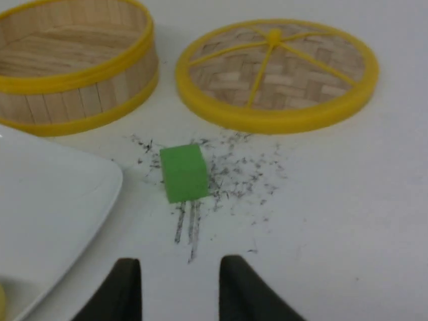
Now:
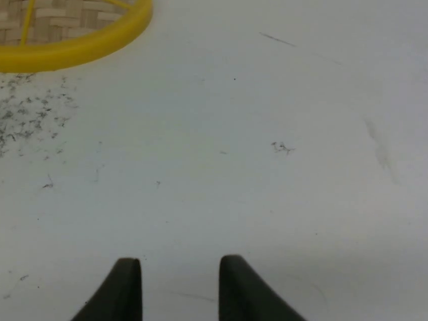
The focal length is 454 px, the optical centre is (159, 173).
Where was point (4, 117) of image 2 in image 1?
[221, 173]
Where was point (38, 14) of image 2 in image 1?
[267, 79]
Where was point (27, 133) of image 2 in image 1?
[239, 194]
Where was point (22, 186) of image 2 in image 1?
[231, 244]
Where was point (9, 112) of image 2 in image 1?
[226, 169]
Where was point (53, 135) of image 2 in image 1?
[262, 202]
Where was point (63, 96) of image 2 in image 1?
[275, 163]
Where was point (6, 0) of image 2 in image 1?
[240, 61]
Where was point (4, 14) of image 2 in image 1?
[236, 74]
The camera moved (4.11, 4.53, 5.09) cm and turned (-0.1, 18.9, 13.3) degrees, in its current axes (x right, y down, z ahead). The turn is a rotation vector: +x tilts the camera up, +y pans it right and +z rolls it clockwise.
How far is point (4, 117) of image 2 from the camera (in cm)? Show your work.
In image 1: (221, 173)
Lens distortion: small
With the camera's turn undone = (221, 173) rotated by (0.1, -18.9, -13.3) degrees = (69, 175)
Parallax in x = 69 - 4 = 65 px
Pixels from centre = 69 - 159 = -90 px
Depth = (focal length · move right - pixels from centre · move ahead) / parallax = (454 · 4.11 - (-90) · 5.09) / 65 = (1865.94 - (-458.1)) / 65 = 2324.04 / 65 = 35.8 cm
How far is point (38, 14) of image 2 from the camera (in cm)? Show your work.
In image 1: (267, 79)
Lens distortion: small
With the camera's turn undone = (267, 79) rotated by (0.1, -18.9, -13.3) degrees = (92, 75)
Parallax in y = 75 - 14 = 61 px
Pixels from centre = 75 - 173 = -98 px
Depth = (focal length · move down - pixels from centre · move ahead) / parallax = (454 · 4.53 - (-98) · 5.09) / 61 = (2056.62 - (-498.82)) / 61 = 2555.44 / 61 = 41.9 cm
